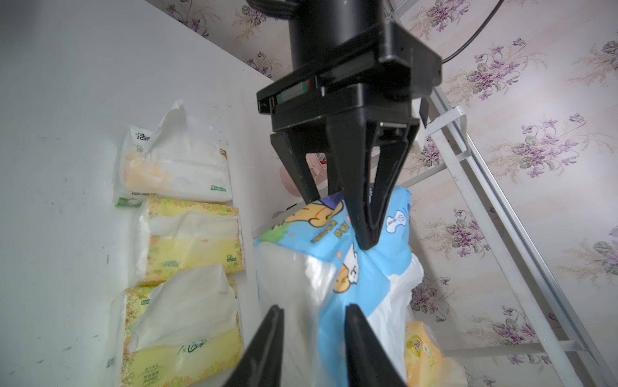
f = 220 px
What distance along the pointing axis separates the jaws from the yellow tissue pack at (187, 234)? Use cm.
approximately 15.6cm

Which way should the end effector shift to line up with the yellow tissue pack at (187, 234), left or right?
left

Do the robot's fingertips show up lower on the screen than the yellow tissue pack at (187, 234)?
yes

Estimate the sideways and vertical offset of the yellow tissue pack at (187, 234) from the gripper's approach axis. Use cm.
left by 15.6cm; down by 7.7cm

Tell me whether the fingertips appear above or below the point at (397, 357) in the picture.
above

